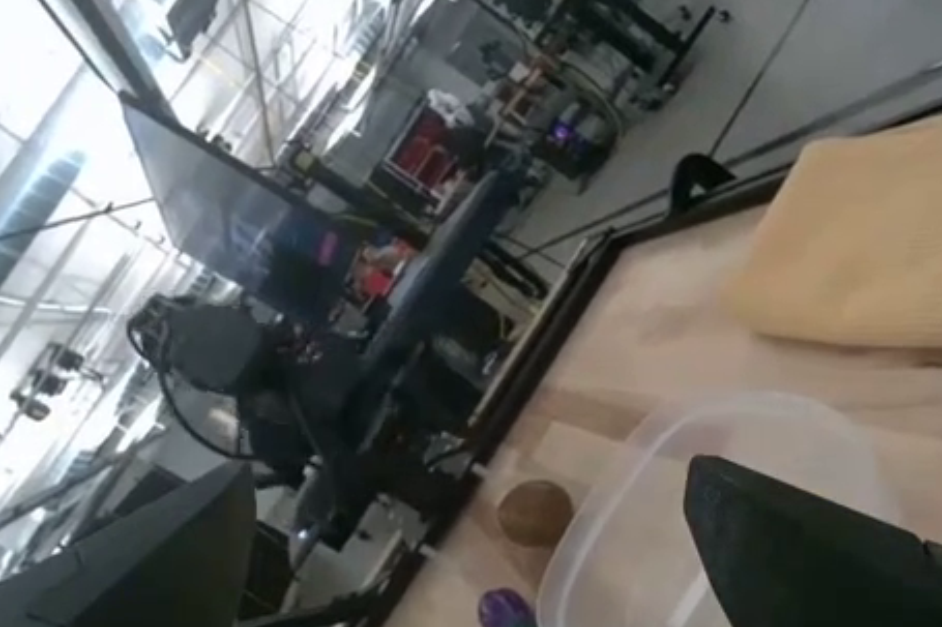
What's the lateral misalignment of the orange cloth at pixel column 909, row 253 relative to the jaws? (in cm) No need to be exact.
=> 23 to the right
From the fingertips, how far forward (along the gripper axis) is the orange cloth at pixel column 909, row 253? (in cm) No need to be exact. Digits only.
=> 22
